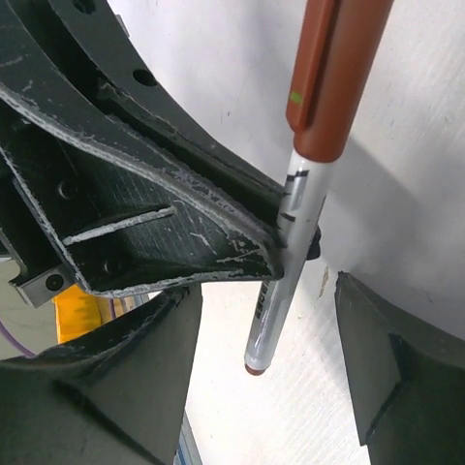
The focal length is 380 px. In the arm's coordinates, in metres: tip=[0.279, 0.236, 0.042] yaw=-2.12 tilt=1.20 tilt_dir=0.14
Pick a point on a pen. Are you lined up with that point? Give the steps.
Pen: at (341, 29)
Where the gripper would land if lowered straight down: (269, 279)
Error right in the picture ≈ 0.082 m
Error up in the picture ≈ 0.056 m
Picture right, in the arm's axes = (cos(yaw), sin(yaw)) = (cos(-2.12), sin(-2.12)) = (-0.522, -0.853)
Picture up, in the arm's axes = (-sin(yaw), cos(yaw)) = (0.853, -0.522)
Move = error right · picture right + error up · picture up = 0.082 · (-0.522, -0.853) + 0.056 · (0.853, -0.522) = (0.005, -0.099) m
Target = tip + move = (0.279, 0.236) + (0.005, -0.099) = (0.284, 0.137) m
Length of the move = √(0.005² + (-0.099)²) = 0.099 m
Lined up (within 0.02 m)? 0.099 ≥ 0.02, so no
